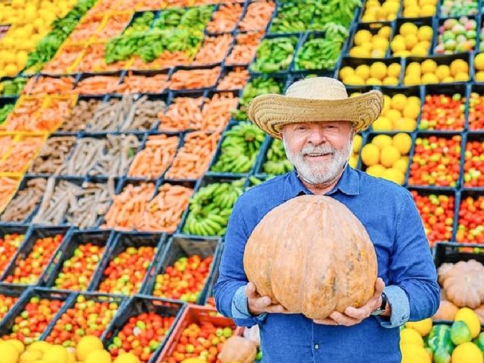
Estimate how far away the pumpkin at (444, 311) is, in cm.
345.7
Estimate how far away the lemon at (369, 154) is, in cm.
483.2
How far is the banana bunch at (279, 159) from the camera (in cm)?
512.9
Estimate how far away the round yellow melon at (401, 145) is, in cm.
491.8
